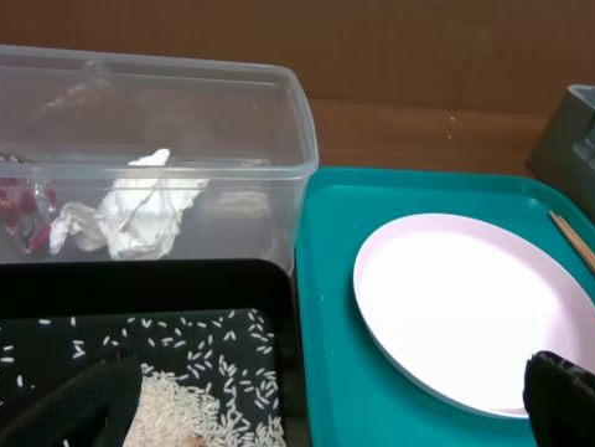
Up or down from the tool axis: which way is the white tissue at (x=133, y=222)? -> Shift down.
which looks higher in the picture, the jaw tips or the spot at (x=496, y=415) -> In the picture, the jaw tips appear higher than the spot at (x=496, y=415).
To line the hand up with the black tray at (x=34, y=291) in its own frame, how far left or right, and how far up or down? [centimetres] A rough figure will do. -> Move the gripper 18 centimetres left and 7 centimetres down.
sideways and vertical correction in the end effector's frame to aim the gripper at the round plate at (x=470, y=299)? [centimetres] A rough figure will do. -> Move 11 centimetres right and 12 centimetres down.
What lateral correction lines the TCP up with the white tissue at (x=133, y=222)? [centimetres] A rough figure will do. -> Around 13 centimetres left.
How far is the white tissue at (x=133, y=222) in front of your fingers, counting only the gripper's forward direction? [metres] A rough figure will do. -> 0.16 metres.
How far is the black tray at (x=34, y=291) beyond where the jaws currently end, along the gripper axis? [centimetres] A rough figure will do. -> Approx. 13 centimetres.
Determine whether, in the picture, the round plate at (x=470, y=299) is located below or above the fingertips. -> In the picture, the round plate at (x=470, y=299) is above the fingertips.
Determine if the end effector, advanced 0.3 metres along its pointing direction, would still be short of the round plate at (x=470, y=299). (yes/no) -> no
